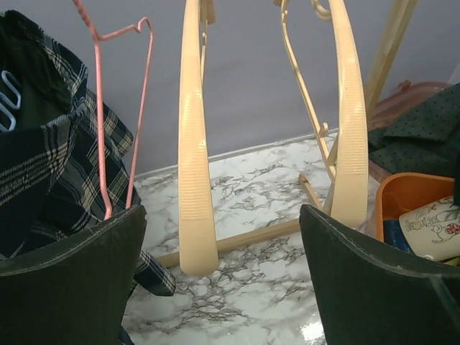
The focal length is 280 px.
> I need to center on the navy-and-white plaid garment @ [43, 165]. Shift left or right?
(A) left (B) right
A
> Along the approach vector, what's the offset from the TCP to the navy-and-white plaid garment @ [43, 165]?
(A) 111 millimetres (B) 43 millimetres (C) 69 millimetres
C
